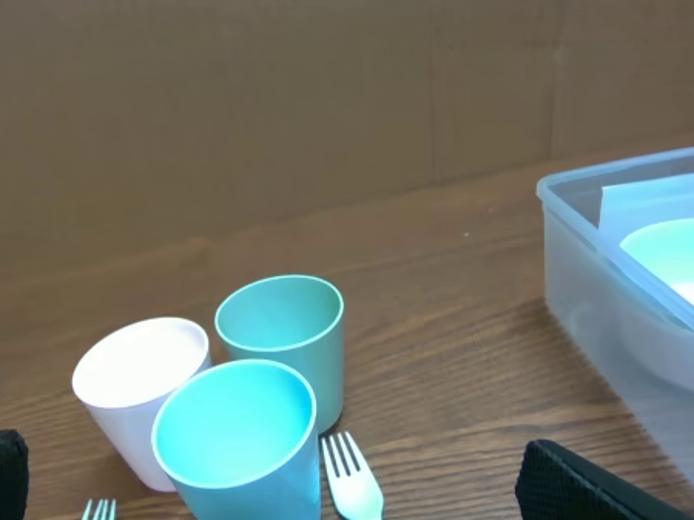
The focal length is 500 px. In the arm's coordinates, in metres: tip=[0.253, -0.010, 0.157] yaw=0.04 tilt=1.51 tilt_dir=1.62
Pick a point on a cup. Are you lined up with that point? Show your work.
Cup: pixel (147, 357)
Spot straight below the gripper: below the picture
Offset right in the picture ≈ -0.097 m
Offset up in the picture ≈ 0.173 m
Picture right, in the arm's axes = (cos(yaw), sin(yaw)) = (cos(0.04), sin(0.04)) = (0.999, 0.040)
Picture up, in the arm's axes = (-sin(yaw), cos(yaw)) = (-0.040, 0.999)
Move = offset right × picture right + offset up × picture up = -0.097 × (0.999, 0.040) + 0.173 × (-0.040, 0.999) = (-0.104, 0.169) m
Target = tip + move = (0.253, -0.010) + (-0.104, 0.169) = (0.149, 0.159) m
Length of the move = √((-0.104)² + 0.169²) = 0.198 m
Lined up (within 0.02 m)? 0.198 ≥ 0.02, so no
